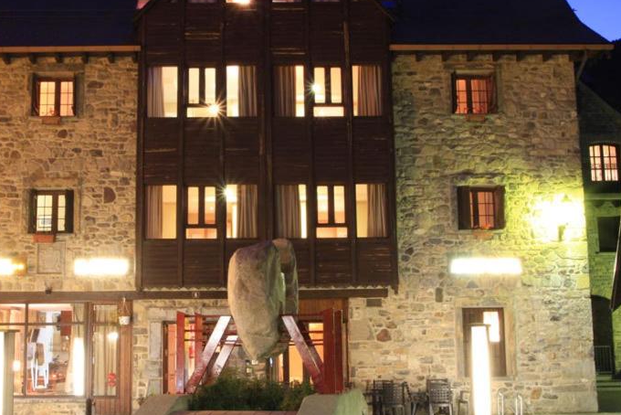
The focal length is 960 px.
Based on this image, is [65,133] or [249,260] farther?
[65,133]

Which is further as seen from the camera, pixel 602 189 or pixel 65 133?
pixel 602 189

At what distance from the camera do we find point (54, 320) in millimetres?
22412

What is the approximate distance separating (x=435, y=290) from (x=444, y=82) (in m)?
5.01

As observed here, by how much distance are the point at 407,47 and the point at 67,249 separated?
370 inches

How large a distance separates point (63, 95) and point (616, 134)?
692 inches

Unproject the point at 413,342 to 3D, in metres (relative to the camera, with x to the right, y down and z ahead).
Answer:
(2.37, 3.12, 22.47)

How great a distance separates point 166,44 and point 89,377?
26.4ft

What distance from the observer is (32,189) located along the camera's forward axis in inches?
885

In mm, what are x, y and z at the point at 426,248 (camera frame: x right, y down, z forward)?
(2717, 955, 22812)

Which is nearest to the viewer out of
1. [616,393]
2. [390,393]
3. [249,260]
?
[249,260]

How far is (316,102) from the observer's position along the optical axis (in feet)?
75.1

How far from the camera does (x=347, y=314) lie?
22.5 m

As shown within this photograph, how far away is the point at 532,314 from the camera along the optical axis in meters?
22.8

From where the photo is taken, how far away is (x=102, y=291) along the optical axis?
2213cm

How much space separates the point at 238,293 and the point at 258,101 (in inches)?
399

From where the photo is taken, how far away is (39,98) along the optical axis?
75.2ft

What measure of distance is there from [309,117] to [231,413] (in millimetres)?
11026

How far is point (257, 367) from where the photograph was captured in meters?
21.8

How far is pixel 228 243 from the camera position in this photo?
72.9ft

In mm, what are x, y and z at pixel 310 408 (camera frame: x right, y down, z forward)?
(2, 2650, 12748)

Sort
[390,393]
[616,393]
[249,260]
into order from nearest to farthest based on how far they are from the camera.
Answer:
[249,260] → [390,393] → [616,393]

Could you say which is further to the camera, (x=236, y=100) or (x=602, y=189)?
(x=602, y=189)
